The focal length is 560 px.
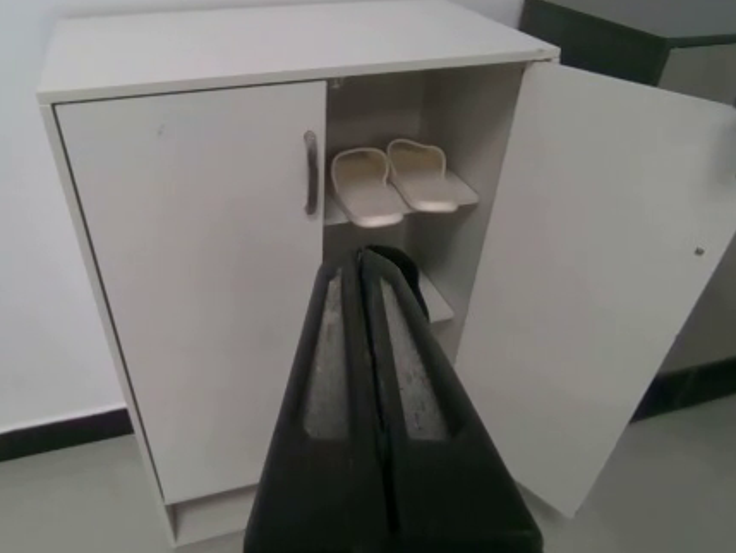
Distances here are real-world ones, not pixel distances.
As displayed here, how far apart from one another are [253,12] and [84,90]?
308 millimetres

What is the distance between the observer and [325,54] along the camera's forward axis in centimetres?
54.6

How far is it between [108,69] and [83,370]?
2.058 feet

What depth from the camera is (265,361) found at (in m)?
0.702

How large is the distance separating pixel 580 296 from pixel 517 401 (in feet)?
0.681

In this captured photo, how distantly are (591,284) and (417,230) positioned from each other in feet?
1.169

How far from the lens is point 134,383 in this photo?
2.065 feet

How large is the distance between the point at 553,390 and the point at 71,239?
70.9 cm

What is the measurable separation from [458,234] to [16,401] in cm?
79.4

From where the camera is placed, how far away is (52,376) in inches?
35.96

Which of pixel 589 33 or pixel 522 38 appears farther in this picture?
pixel 589 33

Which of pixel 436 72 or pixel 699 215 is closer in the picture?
pixel 699 215

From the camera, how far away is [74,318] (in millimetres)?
868

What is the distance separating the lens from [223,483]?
0.815m

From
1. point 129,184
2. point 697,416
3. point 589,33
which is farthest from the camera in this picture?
point 697,416

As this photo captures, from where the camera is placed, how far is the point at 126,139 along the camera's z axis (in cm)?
47.7

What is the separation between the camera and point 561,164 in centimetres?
64.0

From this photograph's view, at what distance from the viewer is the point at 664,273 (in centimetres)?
61.2

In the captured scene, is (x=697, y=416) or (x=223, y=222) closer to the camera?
(x=223, y=222)

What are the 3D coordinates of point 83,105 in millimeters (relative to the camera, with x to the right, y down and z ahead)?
(-236, -141, 448)

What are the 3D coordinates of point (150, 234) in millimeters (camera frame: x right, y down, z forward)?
(-214, -41, 534)

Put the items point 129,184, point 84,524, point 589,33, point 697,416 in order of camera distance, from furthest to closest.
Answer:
point 697,416, point 84,524, point 589,33, point 129,184

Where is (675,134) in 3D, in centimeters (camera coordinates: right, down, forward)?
(28.1, -13.0, 55.5)
